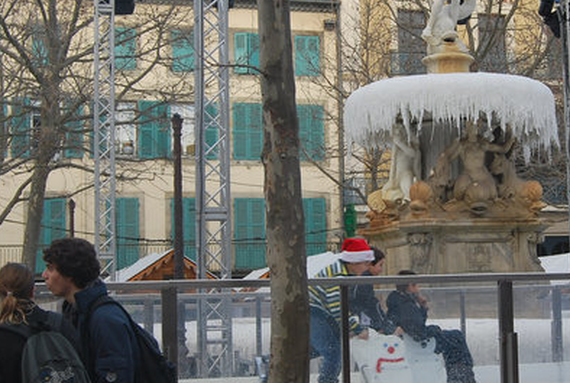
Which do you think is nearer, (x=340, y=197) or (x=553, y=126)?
(x=553, y=126)

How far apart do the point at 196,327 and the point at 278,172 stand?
199 centimetres

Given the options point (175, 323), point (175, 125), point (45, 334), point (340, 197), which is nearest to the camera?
point (45, 334)

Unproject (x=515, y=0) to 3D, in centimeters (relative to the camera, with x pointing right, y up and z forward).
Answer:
(554, 460, 2740)

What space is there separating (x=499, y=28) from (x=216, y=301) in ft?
73.3

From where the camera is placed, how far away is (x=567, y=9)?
66.5 ft

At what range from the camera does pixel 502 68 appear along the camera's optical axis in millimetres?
27598

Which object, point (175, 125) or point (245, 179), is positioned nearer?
point (175, 125)

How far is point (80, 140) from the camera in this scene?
28337 millimetres

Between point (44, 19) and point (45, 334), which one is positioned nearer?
point (45, 334)

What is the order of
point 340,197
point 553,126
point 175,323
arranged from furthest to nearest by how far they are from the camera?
point 340,197, point 553,126, point 175,323

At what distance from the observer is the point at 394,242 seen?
51.4 ft

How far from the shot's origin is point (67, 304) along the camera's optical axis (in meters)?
5.48

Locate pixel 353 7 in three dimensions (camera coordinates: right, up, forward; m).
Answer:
(2.12, 5.70, 35.71)

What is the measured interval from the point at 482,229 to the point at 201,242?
4.71m

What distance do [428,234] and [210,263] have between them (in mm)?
3151

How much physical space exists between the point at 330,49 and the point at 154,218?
25.9 feet

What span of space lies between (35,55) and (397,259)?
12496mm

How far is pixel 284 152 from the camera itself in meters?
4.58

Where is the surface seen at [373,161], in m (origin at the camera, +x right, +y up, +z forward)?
(2.05, 0.70, 26.65)

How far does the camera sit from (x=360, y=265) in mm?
7338

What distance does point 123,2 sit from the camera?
1903 cm

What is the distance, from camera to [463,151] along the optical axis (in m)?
15.6
